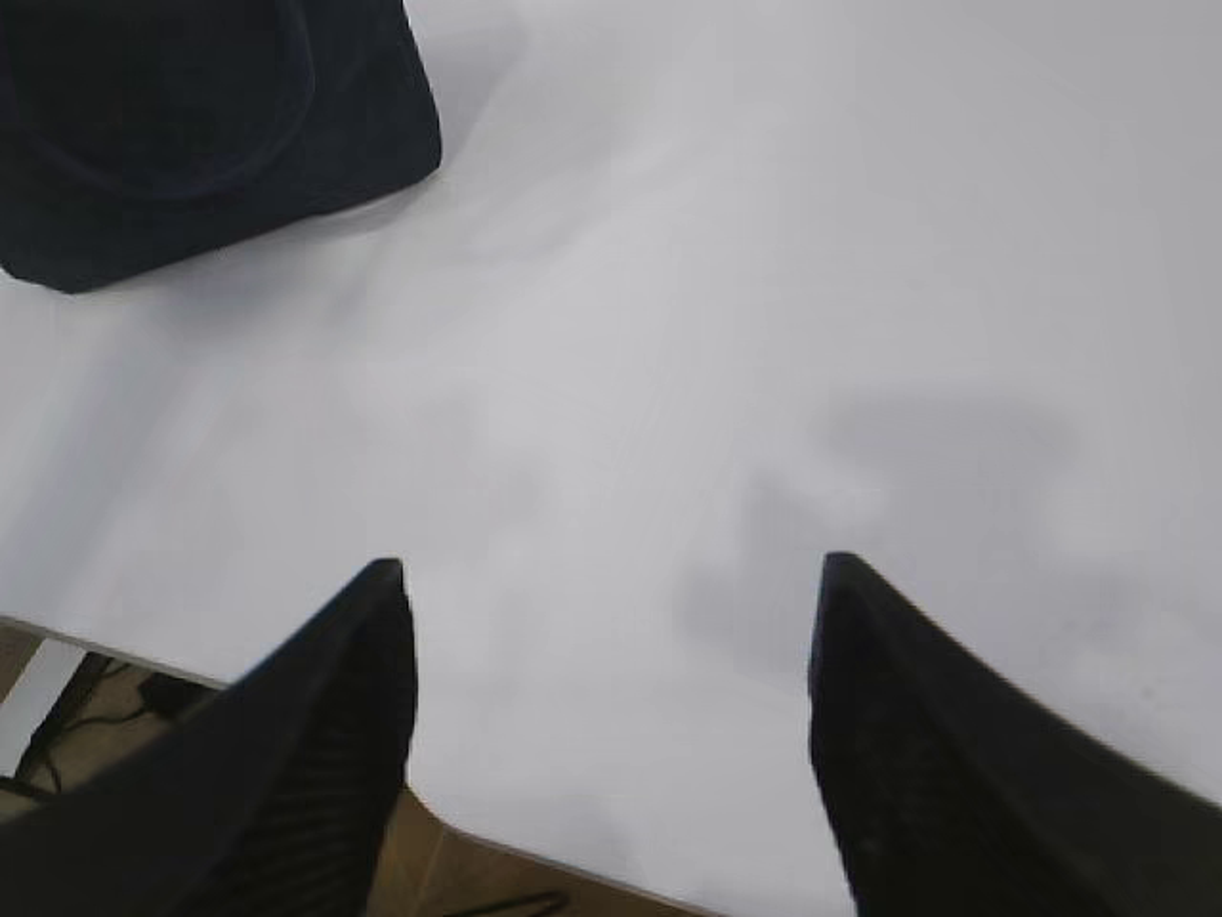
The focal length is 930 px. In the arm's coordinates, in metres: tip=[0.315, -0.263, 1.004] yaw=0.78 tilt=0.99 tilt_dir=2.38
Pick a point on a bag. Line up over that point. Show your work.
Bag: pixel (107, 182)
Going straight down, the gripper lands at: (622, 874)
Error right in the image ≈ -0.229 m
Error up in the image ≈ 0.283 m
Image right, in the arm's axes = (cos(yaw), sin(yaw)) = (cos(0.78), sin(0.78)) = (0.711, 0.703)
Image up, in the arm's axes = (-sin(yaw), cos(yaw)) = (-0.703, 0.711)
Move = error right × image right + error up × image up = -0.229 × (0.711, 0.703) + 0.283 × (-0.703, 0.711) = (-0.362, 0.040) m
Goal = tip + move = (0.315, -0.263) + (-0.362, 0.040) = (-0.047, -0.223) m
Length of the move = √((-0.362)² + 0.040²) = 0.364 m
Lined up before the move (within 0.02 m)? 0.364 ≥ 0.02, so no
